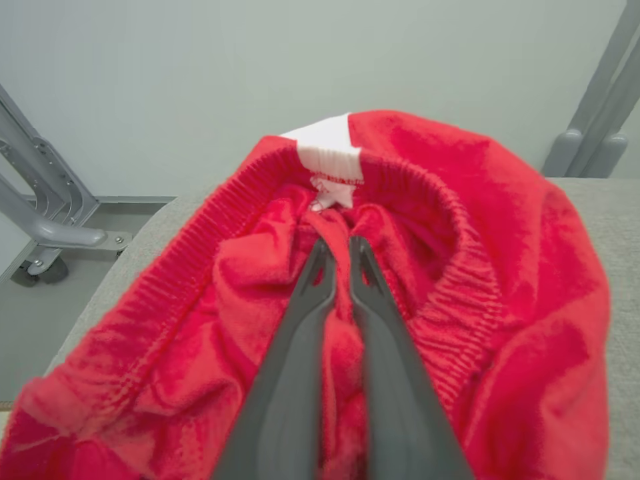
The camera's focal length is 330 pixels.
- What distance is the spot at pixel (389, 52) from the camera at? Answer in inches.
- About 17.6 inches
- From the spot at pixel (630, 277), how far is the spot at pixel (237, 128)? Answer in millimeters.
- About 575 millimeters
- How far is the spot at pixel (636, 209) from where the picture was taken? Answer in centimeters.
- About 23.3 centimeters
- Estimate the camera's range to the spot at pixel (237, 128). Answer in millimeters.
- About 591 millimeters
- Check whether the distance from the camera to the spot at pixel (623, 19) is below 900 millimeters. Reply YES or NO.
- YES
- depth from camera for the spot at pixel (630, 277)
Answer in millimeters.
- About 190 millimeters
